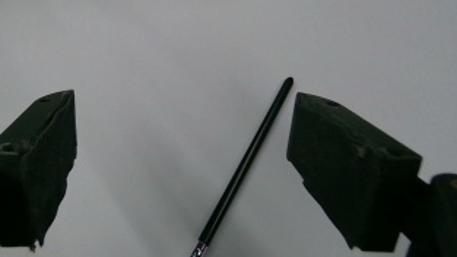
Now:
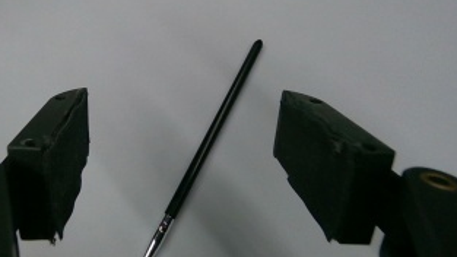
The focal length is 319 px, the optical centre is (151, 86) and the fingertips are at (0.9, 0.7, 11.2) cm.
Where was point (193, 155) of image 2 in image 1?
[225, 187]
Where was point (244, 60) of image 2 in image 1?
[276, 96]
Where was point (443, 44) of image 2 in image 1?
out of view
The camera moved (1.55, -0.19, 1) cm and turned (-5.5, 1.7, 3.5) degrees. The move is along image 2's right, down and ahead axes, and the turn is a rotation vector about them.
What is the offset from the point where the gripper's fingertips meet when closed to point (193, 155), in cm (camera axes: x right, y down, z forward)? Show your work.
Match in image 1: (225, 187)
Lens distortion: small
Corrected for the turn = (225, 187) rotated by (5.5, -1.7, -3.5) degrees = (218, 149)
Shift in x = 218 - 193 = 25 px
Pixels from centre = 218 - 151 = 67 px
Depth = (focal length * move right - pixels from centre * move ahead) / shift = (319 * 1.55 - 67 * 1) / 25 = (494.45 - 67) / 25 = 427.45 / 25 = 17.1 cm
Right of the camera = (x - centre x) * depth / focal length = (193 - 151) * 17.1 / 319 = 2.3 cm
Down from the camera = (y - centre y) * depth / focal length = (155 - 86) * 17.1 / 319 = 3.7 cm
From the fingertips = (right, down, depth) - fingertips = (2.3, 3.7, 17.1) - (0.9, 0.7, 11.2) = (1.4, 3.0, 5.9) cm
Between the fingers? no
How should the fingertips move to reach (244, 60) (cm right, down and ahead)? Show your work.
Match in image 1: (276, 96)
Lens distortion: small
Corrected for the turn = (276, 96) rotated by (5.5, -1.7, -3.5) degrees = (265, 58)
Shift in x = 265 - 244 = 21 px
Pixels from centre = 265 - 151 = 114 px
Depth = (focal length * move right - pixels from centre * move ahead) / shift = (319 * 1.55 - 114 * 1) / 21 = (494.45 - 114) / 21 = 380.45 / 21 = 18.1 cm
Right of the camera = (x - centre x) * depth / focal length = (244 - 151) * 18.1 / 319 = 5.3 cm
Down from the camera = (y - centre y) * depth / focal length = (60 - 86) * 18.1 / 319 = -1.5 cm
From the fingertips = (right, down, depth) - fingertips = (5.3, -1.5, 18.1) - (0.9, 0.7, 11.2) = (4.4, -2.2, 6.9) cm
Between the fingers? no
